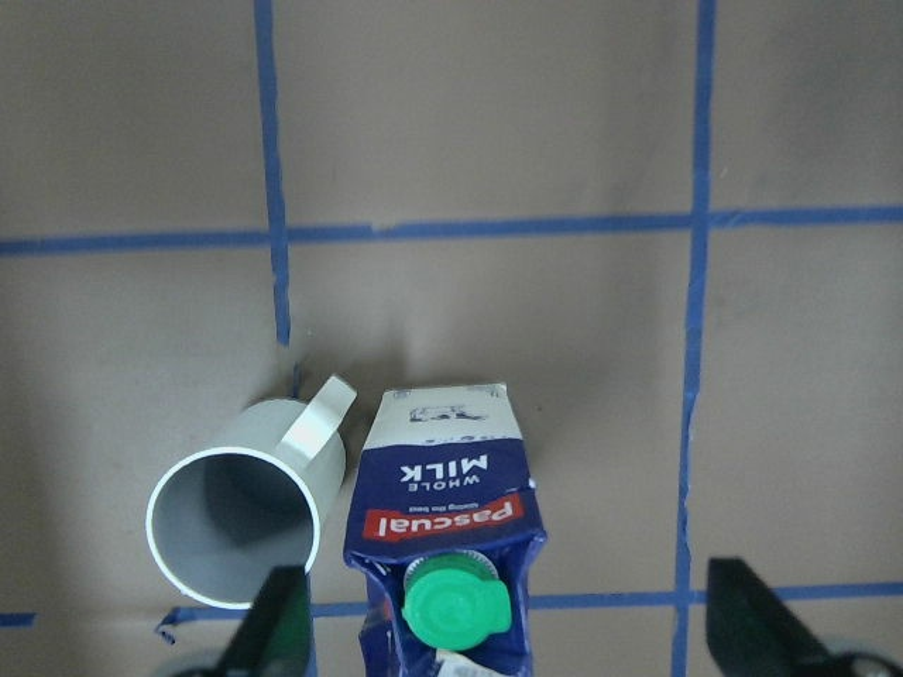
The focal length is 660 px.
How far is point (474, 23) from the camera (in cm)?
35.7
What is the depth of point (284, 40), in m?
0.358
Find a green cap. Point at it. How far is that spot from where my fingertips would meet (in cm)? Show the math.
Where the fingertips would meet: pixel (502, 574), depth ≈ 16.0 cm
Green cap: pixel (456, 595), depth ≈ 21.1 cm
Ahead = object depth - fingertip depth = 21.1 - 16.0 = 5.1 cm
Right of the fingertips ≈ -1.1 cm
Down from the fingertips ≈ 2.5 cm
Straight-line distance = √(ahead² + right² + down²) = √(5.1² + (-1.1)² + 2.5²) = 5.8 cm
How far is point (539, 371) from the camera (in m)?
0.394
